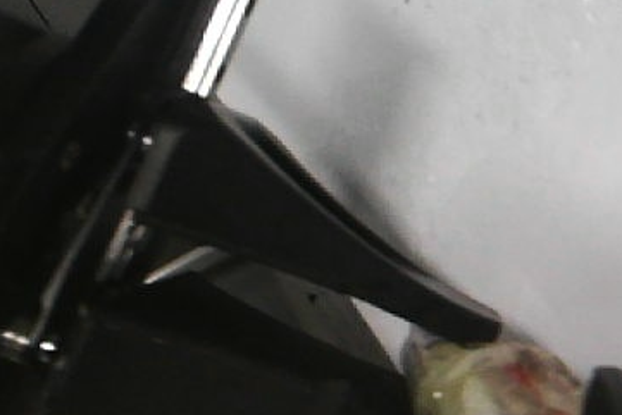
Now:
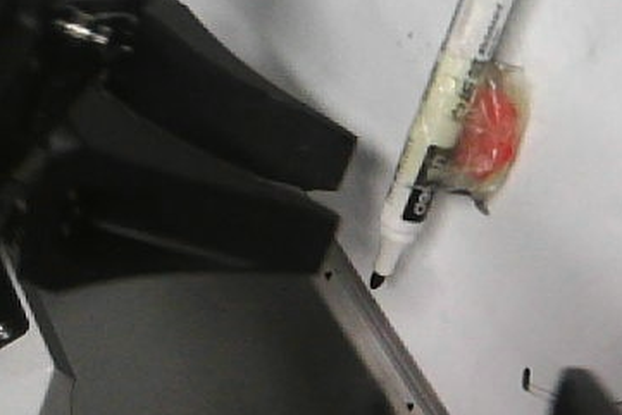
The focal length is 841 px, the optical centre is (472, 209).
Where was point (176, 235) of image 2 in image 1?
moved
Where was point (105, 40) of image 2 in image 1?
moved
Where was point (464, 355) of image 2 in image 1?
hidden
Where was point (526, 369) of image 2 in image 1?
hidden
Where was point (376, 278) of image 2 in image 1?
hidden
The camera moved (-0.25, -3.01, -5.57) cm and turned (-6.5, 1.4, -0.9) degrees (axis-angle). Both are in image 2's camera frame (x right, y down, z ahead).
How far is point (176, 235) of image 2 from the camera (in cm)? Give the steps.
Match in image 1: it moved, so can't triangulate
Depth: about 21.7 cm
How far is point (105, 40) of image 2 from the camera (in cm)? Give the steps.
Match in image 1: it moved, so can't triangulate
Depth: about 20.6 cm
